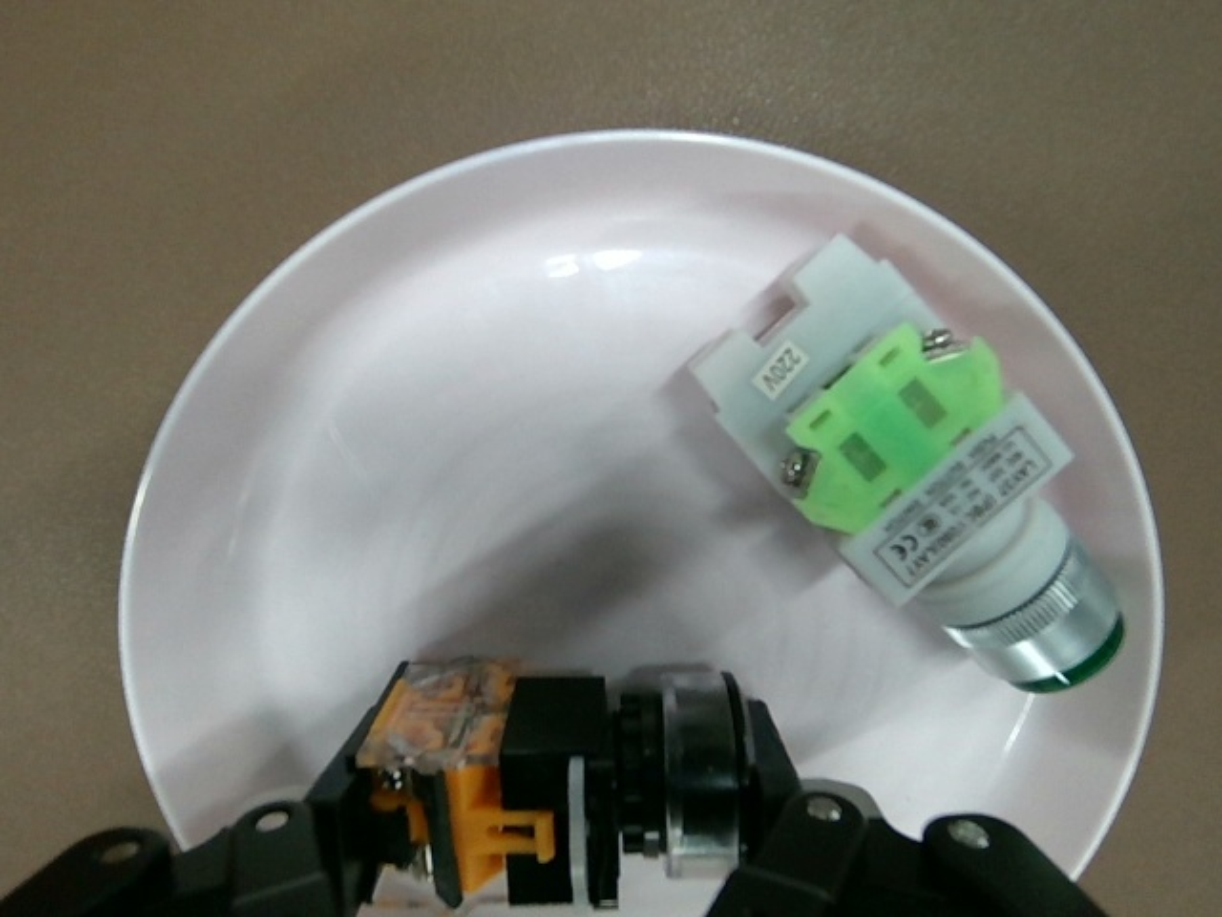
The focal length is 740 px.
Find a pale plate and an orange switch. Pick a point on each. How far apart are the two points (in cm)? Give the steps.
Pale plate: at (440, 440), depth ≈ 13.9 cm
Orange switch: at (518, 772), depth ≈ 11.5 cm
Gap in the image plane ≈ 5.6 cm
Depth gap = 13.9 - 11.5 = 2.4 cm
Distance = sqrt(gap in the image plane^2 + depth gap^2) = sqrt(5.6^2 + 2.4^2) = 6.1 cm
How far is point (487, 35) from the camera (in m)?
0.128
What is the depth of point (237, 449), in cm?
13.2
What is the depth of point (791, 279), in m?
0.121
